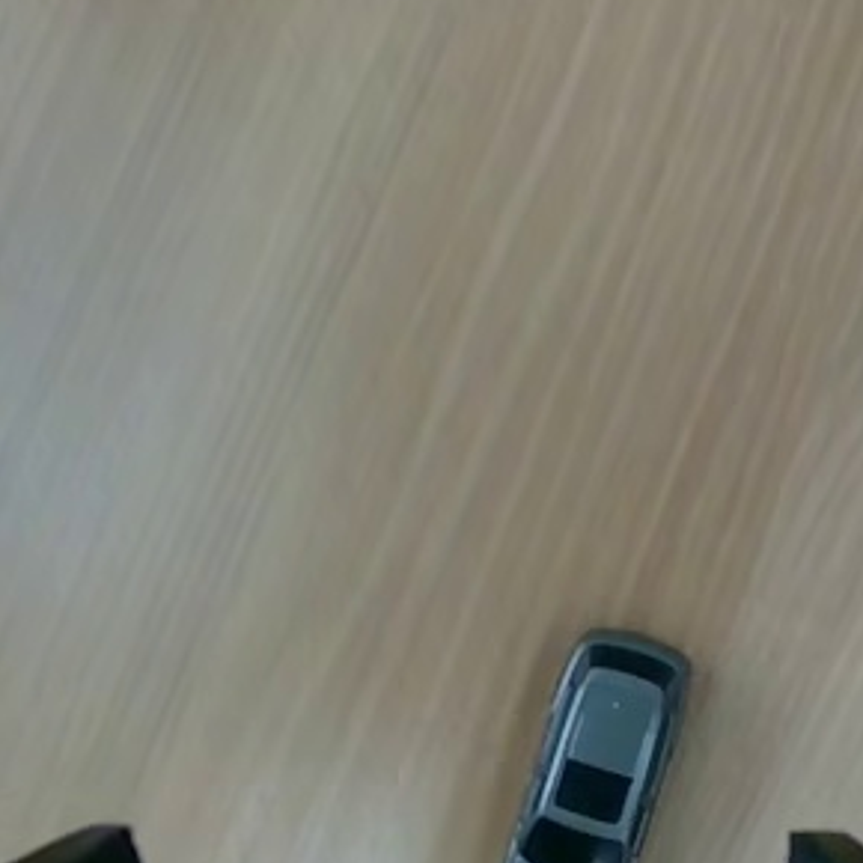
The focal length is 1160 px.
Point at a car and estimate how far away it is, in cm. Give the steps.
Position in the image: (572, 858)
Opposite edges: (530, 777), (653, 812)
Apparent span = √((653 - 530)² + (812 - 777)²) = 128 px
Physical span ≈ 2.6 cm
Distance from the camera = focal length · physical span / apparent span = 1160 · 2.6 / 128 = 23.6 cm
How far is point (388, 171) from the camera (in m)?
0.252
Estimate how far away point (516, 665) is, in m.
0.249
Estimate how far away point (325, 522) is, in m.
0.249
